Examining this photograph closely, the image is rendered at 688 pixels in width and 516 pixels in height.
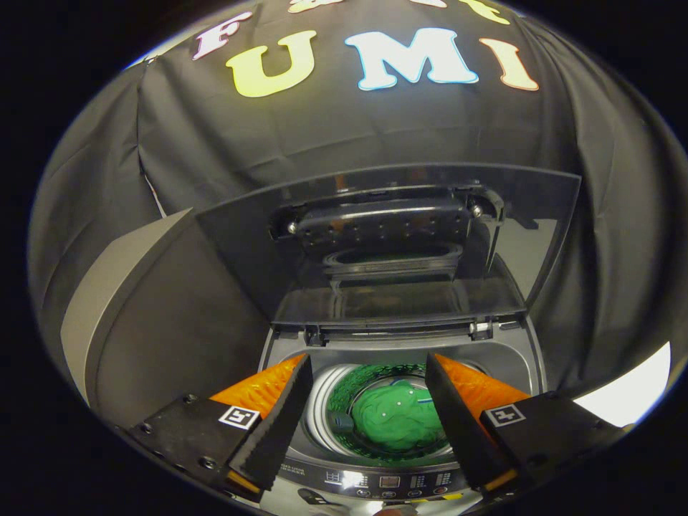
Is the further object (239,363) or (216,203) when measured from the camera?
(216,203)

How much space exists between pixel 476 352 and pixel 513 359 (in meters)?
0.052

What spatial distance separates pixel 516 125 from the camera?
480 mm

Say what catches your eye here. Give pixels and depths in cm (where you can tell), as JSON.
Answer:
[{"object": "grey slanted panel", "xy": [122, 315]}, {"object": "top-loading washing machine", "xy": [401, 344], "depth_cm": 26.4}, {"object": "bunched green garment", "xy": [395, 423]}, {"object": "control panel", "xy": [388, 484]}]

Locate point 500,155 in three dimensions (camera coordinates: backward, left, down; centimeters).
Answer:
(-56.3, -48.7, -39.4)

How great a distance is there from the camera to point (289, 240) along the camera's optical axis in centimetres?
22.3

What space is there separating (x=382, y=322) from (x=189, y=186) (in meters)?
0.908

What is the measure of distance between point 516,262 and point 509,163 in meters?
0.649

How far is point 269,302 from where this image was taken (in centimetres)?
28.9

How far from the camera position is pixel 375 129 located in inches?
23.29

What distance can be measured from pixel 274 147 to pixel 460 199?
69.9 cm

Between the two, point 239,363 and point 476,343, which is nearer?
point 476,343

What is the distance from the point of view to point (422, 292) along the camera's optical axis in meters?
0.236

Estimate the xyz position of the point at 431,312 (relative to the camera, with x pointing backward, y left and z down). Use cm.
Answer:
(-25.4, -10.2, 7.4)

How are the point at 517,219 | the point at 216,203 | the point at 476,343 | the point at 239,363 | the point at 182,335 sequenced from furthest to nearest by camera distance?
the point at 216,203, the point at 239,363, the point at 476,343, the point at 182,335, the point at 517,219

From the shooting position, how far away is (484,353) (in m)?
0.240

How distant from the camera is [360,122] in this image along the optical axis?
58.6cm

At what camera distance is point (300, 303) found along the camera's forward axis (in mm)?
280
